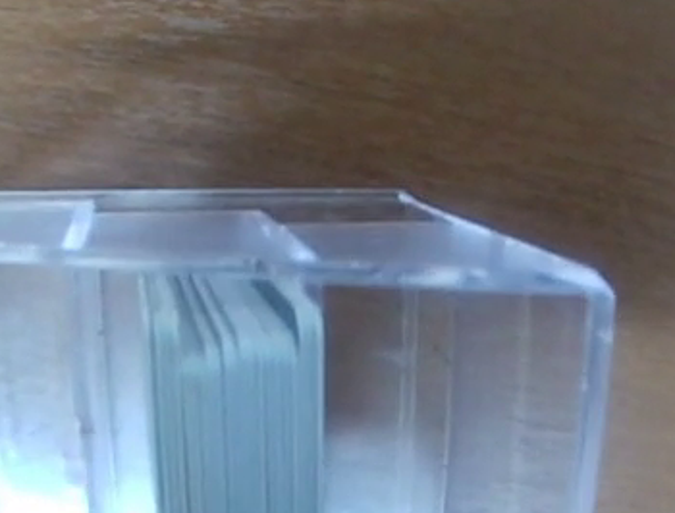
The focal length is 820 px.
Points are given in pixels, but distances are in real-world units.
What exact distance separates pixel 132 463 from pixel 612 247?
0.338 ft

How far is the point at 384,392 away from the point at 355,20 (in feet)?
0.225

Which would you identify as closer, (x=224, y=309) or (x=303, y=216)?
(x=224, y=309)

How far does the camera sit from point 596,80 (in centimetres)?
13.8

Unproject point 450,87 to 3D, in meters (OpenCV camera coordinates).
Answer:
(0.020, -0.029, 0.141)

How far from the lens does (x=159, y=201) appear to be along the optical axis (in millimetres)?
150

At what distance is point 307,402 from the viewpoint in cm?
8.7

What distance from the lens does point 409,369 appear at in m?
0.151

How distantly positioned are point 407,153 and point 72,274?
68mm

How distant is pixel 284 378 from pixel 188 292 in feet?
0.048

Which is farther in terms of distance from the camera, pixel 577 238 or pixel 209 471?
pixel 577 238

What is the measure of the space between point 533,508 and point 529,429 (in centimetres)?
1.8

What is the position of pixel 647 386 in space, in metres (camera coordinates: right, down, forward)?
(0.060, 0.026, 0.148)

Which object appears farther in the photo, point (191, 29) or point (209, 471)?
point (191, 29)

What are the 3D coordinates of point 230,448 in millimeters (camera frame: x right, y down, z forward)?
(-11, 21, 86)

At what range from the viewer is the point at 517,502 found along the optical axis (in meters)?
0.155

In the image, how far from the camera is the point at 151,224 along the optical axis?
13.6 centimetres

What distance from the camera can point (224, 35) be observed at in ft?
0.469

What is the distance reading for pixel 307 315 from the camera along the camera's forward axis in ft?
0.285

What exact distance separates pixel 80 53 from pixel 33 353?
0.202 feet

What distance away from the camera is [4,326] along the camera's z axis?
158 mm
